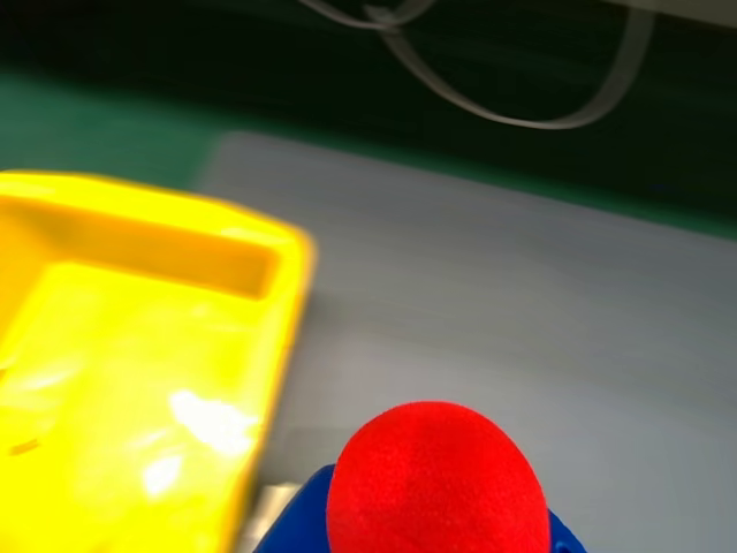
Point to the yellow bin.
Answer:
(150, 232)

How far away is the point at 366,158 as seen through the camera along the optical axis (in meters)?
0.275

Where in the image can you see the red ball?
(435, 482)

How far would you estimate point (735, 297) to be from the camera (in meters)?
0.253

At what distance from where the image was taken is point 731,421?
0.213 metres

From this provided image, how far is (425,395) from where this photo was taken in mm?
207

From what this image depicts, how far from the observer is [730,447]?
20.7 cm
